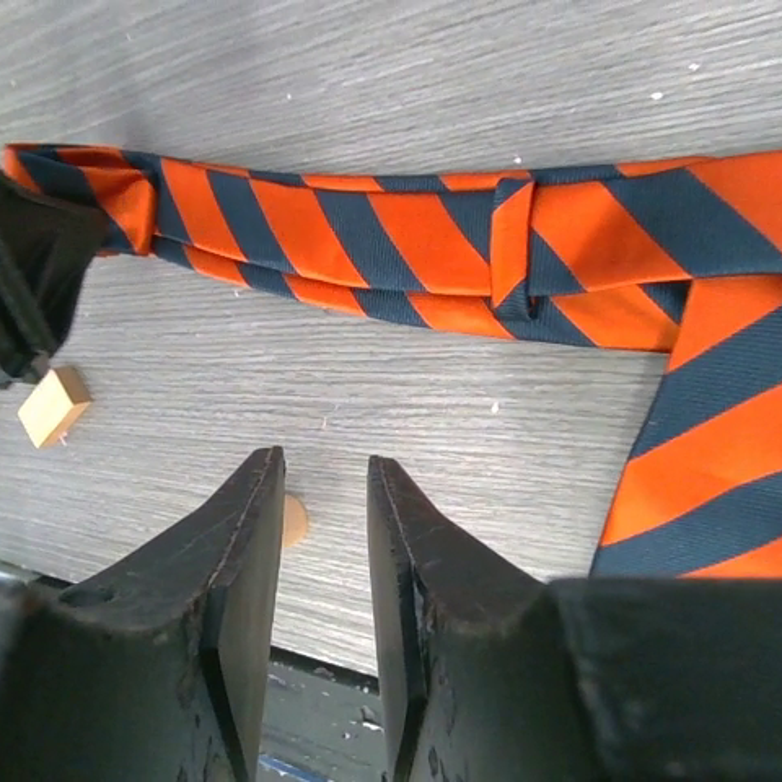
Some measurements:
Relative to the end effector, the wooden block at x=54, y=406 falls on the left.
Relative to the end effector, the orange-and-navy diagonally striped fabric necktie at x=668, y=256 falls on the right.
Only counting the approach direction, the orange-and-navy diagonally striped fabric necktie at x=668, y=256 is forward of the fingertip plane by 78 mm.
